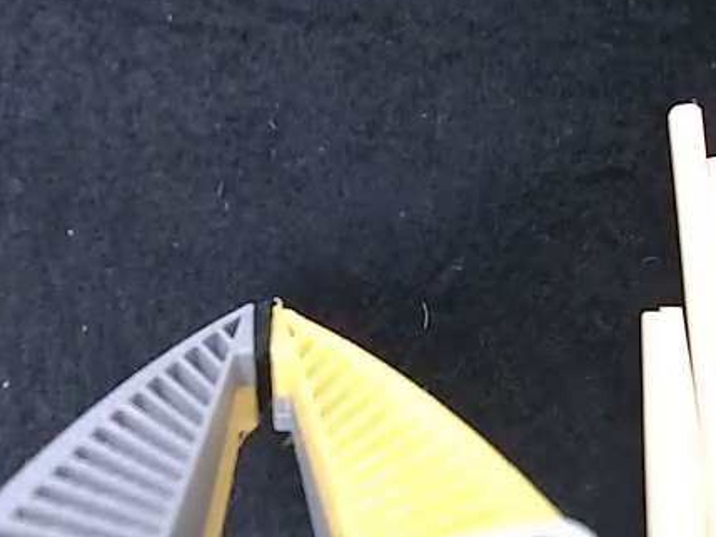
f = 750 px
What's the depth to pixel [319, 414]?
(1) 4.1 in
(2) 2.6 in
(1)
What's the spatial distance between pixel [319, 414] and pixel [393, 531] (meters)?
0.023 m.
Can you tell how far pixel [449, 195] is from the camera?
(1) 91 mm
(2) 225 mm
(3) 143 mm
(3)
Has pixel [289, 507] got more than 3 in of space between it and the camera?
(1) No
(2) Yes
(2)
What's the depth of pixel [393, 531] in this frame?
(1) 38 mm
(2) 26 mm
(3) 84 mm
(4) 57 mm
(3)
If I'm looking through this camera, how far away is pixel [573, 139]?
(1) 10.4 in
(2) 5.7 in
(2)
